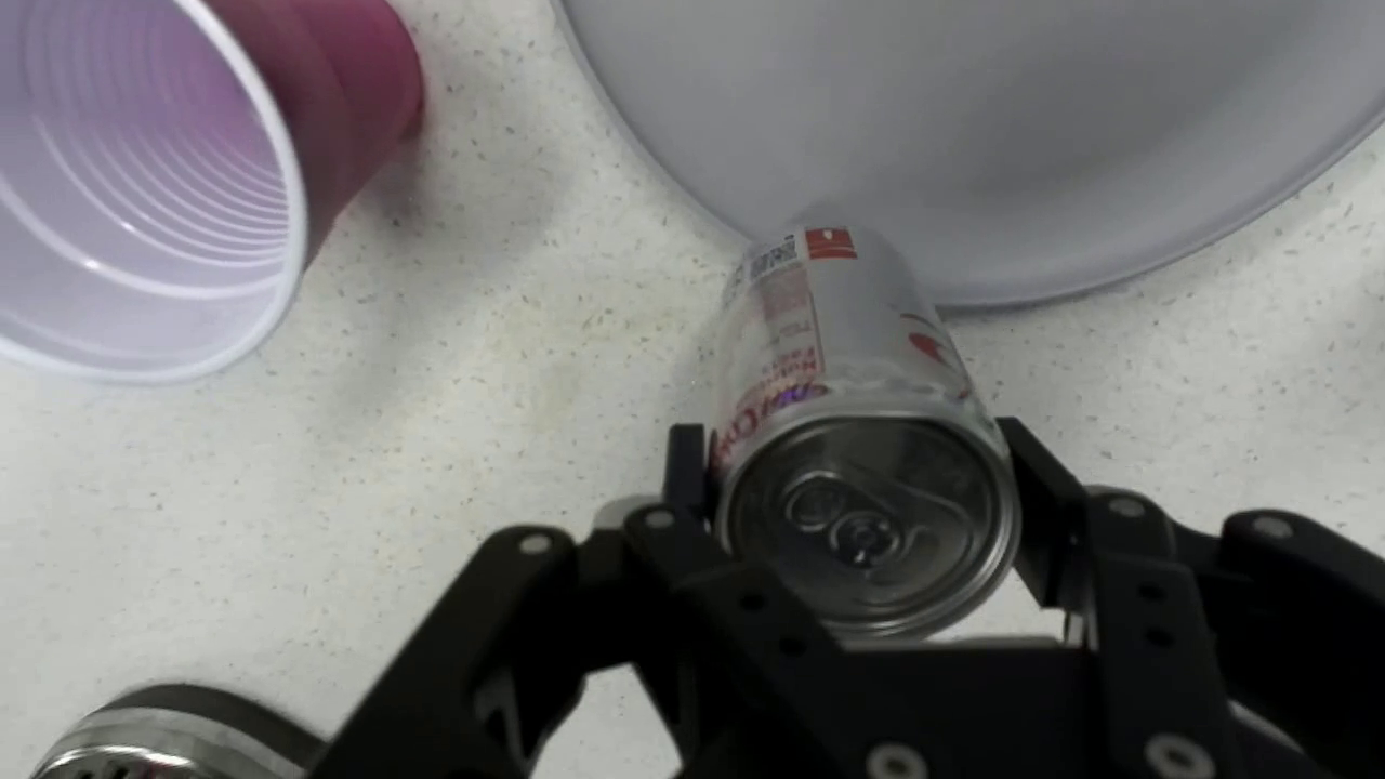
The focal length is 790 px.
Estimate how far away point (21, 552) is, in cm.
35.6
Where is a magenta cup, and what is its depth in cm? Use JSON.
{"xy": [209, 117], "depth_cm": 22.7}
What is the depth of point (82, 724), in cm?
37.8
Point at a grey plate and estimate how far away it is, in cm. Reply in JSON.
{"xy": [1055, 139], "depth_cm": 24.6}
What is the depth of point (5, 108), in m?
0.17
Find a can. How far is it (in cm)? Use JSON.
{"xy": [862, 472], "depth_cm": 14.4}
